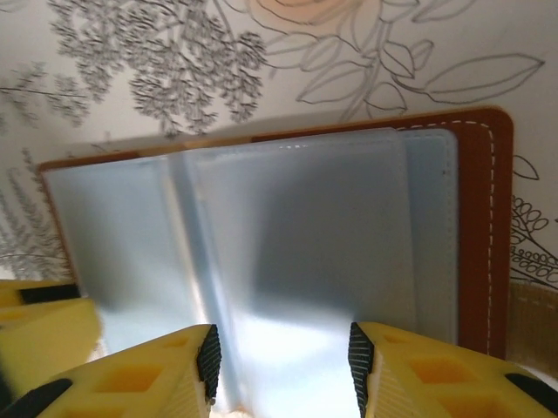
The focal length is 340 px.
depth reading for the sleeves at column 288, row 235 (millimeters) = 95
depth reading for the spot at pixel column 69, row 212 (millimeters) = 138
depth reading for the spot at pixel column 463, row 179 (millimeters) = 75
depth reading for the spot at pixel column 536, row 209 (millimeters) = 72
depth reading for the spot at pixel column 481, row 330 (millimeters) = 84
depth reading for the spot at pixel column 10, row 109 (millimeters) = 138
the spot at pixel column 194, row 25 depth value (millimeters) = 92
